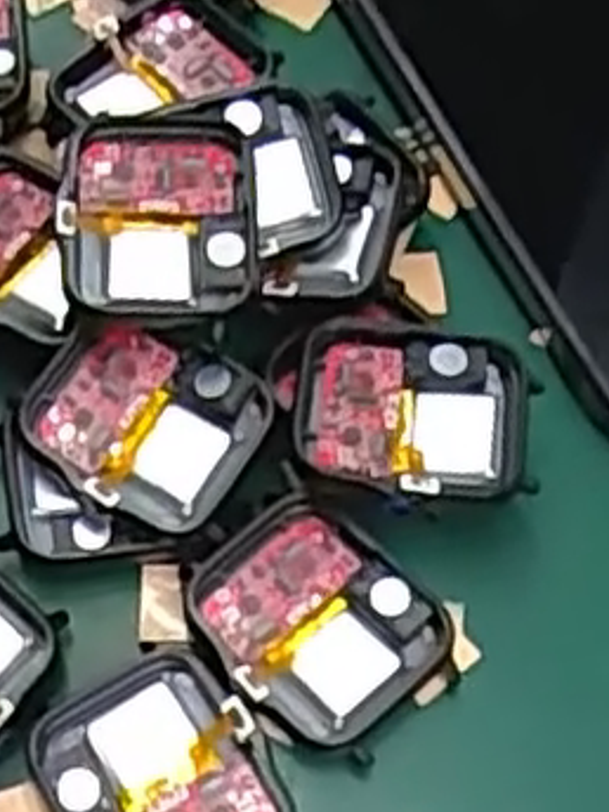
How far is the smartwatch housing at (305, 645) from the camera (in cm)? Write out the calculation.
Edge pixels: (227, 540), (398, 711)
Real size ≈ 4.5 cm
Size in pixels = sqrt((398 - 227)^2 + (711 - 540)^2) = 242 px
Focal length ≈ 1490 px
Depth = focal length * real size / size in pixels = 1490 * 4.5 / 242 = 27.7 cm
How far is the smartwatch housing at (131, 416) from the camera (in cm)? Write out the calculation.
Edge pixels: (47, 363), (241, 481)
Real size ≈ 4.4 cm
Size in pixels = sqrt((241 - 47)^2 + (481 - 363)^2) = 227 px
Depth = focal length * real size / size in pixels = 1490 * 4.4 / 227 = 28.9 cm
